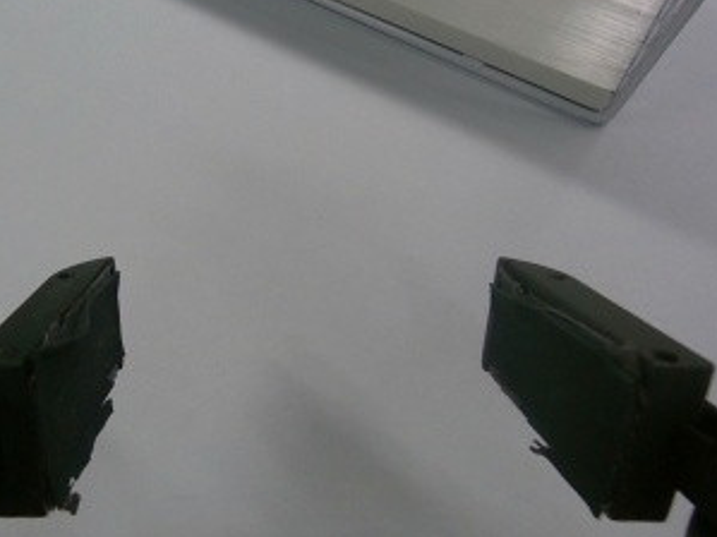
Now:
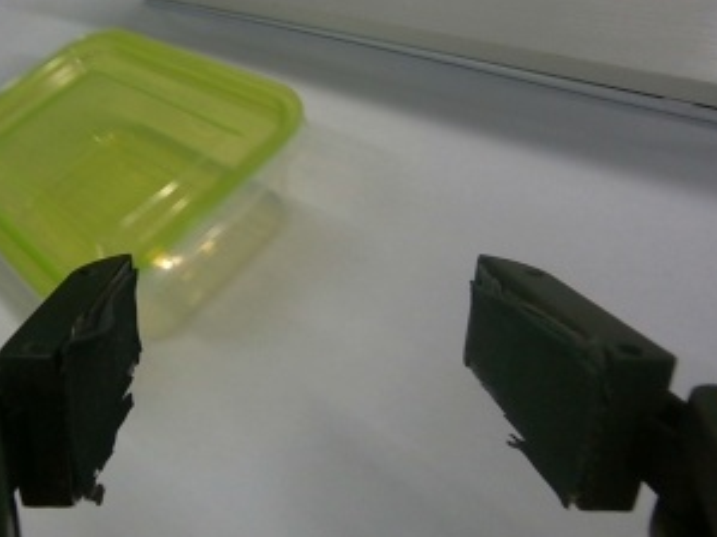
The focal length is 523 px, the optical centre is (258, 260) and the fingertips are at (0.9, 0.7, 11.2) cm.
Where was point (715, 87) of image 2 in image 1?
[518, 57]
